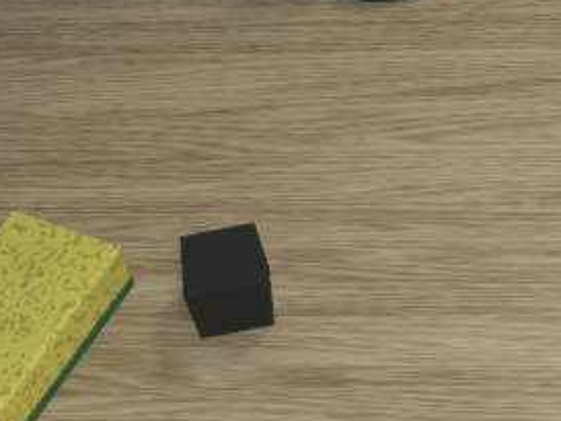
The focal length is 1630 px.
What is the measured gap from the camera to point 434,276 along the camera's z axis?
0.785m

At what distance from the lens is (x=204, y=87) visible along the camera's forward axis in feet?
2.946

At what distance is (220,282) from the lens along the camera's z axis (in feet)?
2.500

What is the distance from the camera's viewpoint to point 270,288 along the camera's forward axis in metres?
0.794

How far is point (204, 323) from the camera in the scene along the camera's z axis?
30.68 inches

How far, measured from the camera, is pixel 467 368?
0.747 metres

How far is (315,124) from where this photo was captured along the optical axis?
864 mm

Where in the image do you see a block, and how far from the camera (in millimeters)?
(227, 280), 762 millimeters

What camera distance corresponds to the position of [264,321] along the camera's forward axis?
0.782 meters

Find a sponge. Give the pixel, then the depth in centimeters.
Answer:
(13, 327), 77.8 centimeters
